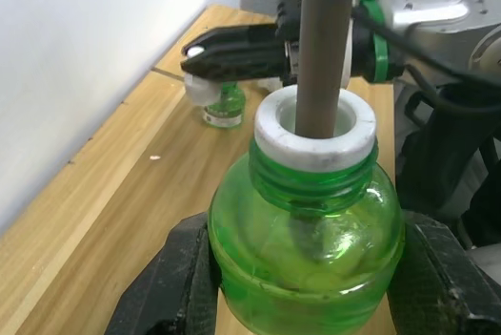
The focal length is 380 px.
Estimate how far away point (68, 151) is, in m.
0.321
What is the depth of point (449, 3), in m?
0.241
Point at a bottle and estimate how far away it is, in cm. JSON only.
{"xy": [305, 225], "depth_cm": 6.9}
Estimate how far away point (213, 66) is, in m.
0.266
